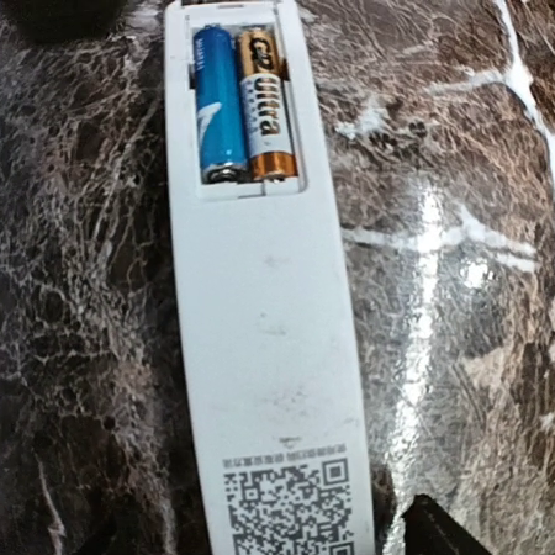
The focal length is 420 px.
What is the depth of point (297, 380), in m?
0.082
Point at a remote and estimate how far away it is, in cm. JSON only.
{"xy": [259, 308], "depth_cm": 8.3}
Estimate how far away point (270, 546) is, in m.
0.077
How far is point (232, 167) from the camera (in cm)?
8.8
